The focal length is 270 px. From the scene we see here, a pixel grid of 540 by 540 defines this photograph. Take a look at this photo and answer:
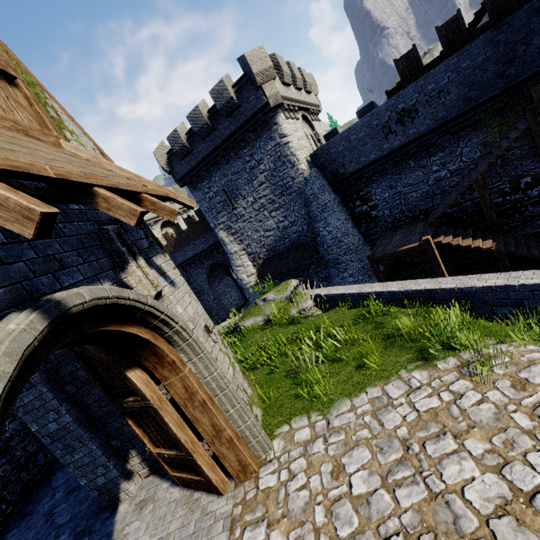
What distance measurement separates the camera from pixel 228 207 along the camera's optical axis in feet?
72.0

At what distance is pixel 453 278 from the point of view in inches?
264

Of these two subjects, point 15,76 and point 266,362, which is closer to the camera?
point 15,76

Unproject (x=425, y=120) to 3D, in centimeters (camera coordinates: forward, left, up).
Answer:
(1470, -848, 816)

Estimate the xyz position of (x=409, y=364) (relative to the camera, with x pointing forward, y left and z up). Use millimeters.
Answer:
(4941, -2556, -1737)

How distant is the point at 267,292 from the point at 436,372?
692cm

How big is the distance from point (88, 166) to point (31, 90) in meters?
1.84

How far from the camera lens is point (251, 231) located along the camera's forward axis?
22000 mm

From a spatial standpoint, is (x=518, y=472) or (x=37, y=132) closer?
(x=518, y=472)

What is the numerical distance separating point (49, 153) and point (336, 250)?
17219 mm

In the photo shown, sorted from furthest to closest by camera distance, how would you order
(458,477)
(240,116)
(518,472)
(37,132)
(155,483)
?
(240,116) > (155,483) > (37,132) > (458,477) > (518,472)

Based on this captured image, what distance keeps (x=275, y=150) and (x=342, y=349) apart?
15.7 meters

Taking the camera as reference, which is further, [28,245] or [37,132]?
[37,132]

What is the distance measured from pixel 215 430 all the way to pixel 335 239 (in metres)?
15.9

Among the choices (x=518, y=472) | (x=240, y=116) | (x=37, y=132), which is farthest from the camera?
(x=240, y=116)

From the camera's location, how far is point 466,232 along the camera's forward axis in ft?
44.5

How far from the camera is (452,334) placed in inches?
189

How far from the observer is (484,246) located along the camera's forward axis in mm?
12188

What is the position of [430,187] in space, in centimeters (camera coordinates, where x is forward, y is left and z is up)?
(1650, -982, 503)

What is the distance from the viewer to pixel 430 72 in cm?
1370

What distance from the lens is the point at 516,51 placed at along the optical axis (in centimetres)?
1188

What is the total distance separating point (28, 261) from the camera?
257cm

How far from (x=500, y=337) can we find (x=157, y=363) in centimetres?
575
